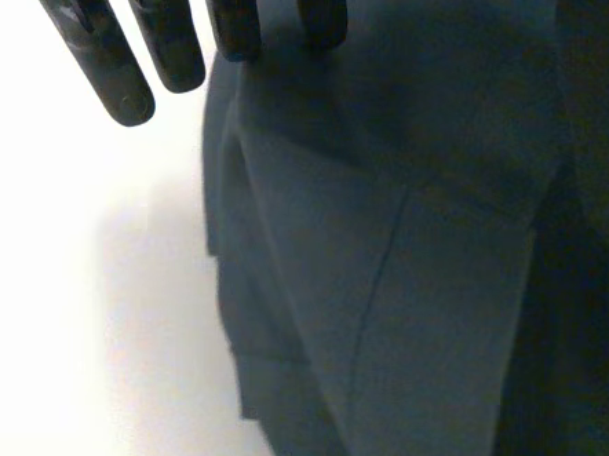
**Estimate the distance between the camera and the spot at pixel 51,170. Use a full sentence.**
The spot at pixel 51,170 appears at a camera distance of 14.2 inches.

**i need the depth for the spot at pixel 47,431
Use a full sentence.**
The distance from the camera to the spot at pixel 47,431 comes out to 12.6 inches.

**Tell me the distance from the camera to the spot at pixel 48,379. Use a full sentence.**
The spot at pixel 48,379 appears at a camera distance of 12.9 inches.

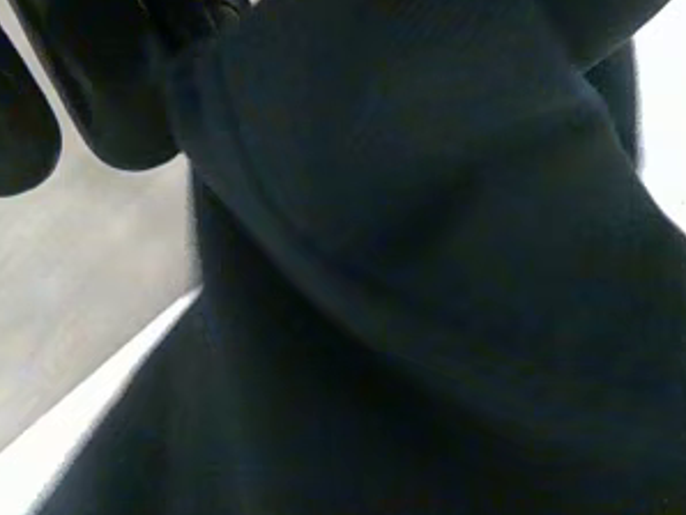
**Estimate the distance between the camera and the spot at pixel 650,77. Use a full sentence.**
The spot at pixel 650,77 appears at a camera distance of 19.9 inches.

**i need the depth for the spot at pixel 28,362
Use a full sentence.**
The distance from the camera to the spot at pixel 28,362 comes out to 23.5 inches.

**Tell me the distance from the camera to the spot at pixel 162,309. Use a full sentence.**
The spot at pixel 162,309 appears at a camera distance of 25.1 inches.

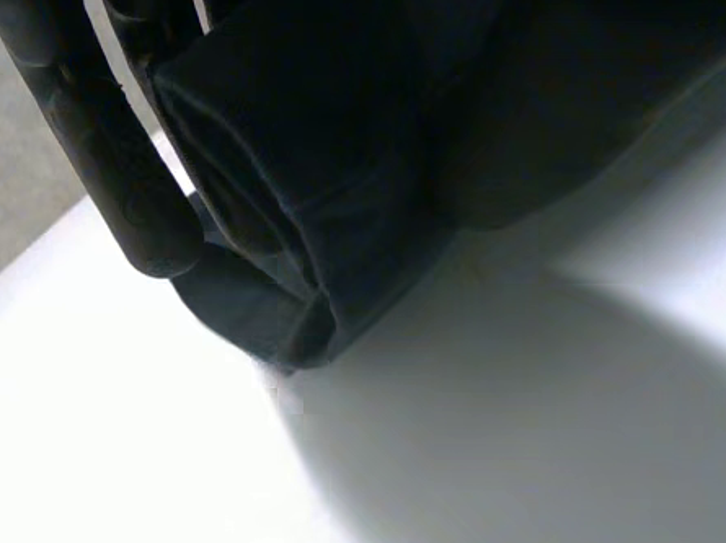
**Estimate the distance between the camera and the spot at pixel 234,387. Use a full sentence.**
The spot at pixel 234,387 appears at a camera distance of 9.3 inches.

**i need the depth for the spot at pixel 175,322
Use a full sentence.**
The distance from the camera to the spot at pixel 175,322 comes out to 11.8 inches.

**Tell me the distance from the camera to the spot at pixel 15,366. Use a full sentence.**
The spot at pixel 15,366 appears at a camera distance of 15.6 inches.

